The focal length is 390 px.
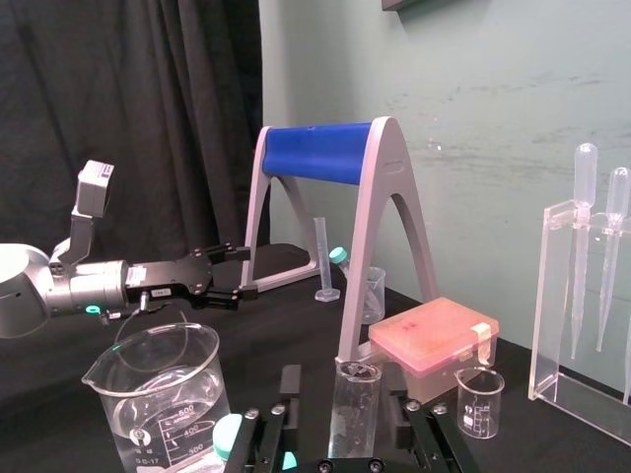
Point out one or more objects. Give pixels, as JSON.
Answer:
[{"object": "test tube", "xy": [354, 404]}]

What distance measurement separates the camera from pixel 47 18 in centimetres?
101.9

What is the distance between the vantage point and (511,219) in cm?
72.1

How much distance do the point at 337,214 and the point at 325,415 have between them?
0.905m

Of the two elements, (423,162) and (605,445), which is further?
(423,162)

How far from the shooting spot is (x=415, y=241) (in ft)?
1.526

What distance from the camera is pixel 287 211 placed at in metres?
1.481

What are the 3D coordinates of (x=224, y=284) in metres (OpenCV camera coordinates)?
(-0.178, 0.078, 0.728)

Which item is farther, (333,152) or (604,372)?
(604,372)

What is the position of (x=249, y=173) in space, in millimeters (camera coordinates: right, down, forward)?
(-183, -182, 1026)

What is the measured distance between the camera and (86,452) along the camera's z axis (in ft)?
1.200

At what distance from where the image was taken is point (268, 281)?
684 millimetres

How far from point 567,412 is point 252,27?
1.201 m

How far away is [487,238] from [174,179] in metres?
0.871

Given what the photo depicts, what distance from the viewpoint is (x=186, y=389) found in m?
0.274

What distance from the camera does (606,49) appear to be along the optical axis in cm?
53.4

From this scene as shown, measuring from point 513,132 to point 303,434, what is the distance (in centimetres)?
60.3

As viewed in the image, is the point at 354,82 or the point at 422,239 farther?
the point at 354,82
